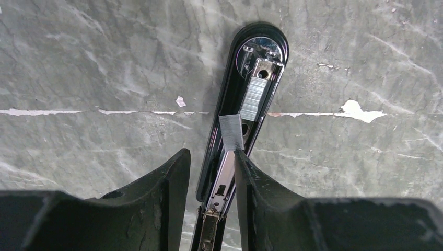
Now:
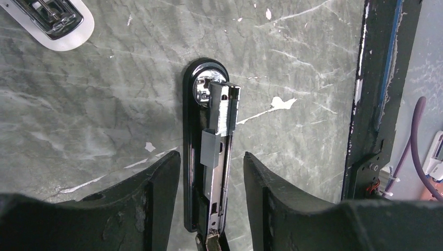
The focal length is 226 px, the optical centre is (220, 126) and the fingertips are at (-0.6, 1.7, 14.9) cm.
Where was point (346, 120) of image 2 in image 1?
out of view
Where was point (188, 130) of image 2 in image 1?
[221, 98]
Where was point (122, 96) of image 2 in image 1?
[165, 41]
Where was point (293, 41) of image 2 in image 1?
[412, 30]
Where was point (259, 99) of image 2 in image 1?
[327, 95]
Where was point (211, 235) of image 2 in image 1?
[210, 213]
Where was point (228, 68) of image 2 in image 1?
[293, 43]
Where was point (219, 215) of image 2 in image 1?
[224, 199]
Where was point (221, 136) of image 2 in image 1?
[245, 118]
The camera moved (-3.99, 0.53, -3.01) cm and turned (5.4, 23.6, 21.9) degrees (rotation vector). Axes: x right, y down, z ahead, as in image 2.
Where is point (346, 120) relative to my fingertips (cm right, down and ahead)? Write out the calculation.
In image 1: out of view, so can't triangulate
Depth ~ 29.5 cm
Right of the camera = (x - centre x) * depth / focal length = (346 - 220) * 29.5 / 226 = 16.4 cm
Down from the camera = (y - centre y) * depth / focal length = (120 - 126) * 29.5 / 226 = -0.8 cm
Offset = (right, down, depth) - fingertips = (16.4, -0.8, 29.5) - (-0.6, 1.7, 14.9) = (17.0, -2.5, 14.6) cm
Would closing now pinch that exact spot? no
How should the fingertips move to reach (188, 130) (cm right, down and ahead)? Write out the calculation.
In image 1: (221, 98)
Lens distortion: small
Corrected for the turn = (221, 98) rotated by (-5.4, -23.6, -21.9) degrees = (117, 138)
Shift in x = 117 - 188 = -71 px
Pixels from centre = 117 - 220 = -103 px
Depth = (focal length * move right - pixels from centre * move ahead) / shift = (226 * (-3.99) - (-103) * (-3.01)) / (-71) = (-901.74 - 310.03) / (-71) = -1211.77 / (-71) = 17.1 cm
Right of the camera = (x - centre x) * depth / focal length = (188 - 220) * 17.1 / 226 = -2.4 cm
Down from the camera = (y - centre y) * depth / focal length = (130 - 126) * 17.1 / 226 = 0.3 cm
Offset = (right, down, depth) - fingertips = (-2.4, 0.3, 17.1) - (-0.6, 1.7, 14.9) = (-1.8, -1.4, 2.2) cm
Would closing now pinch that exact spot? no
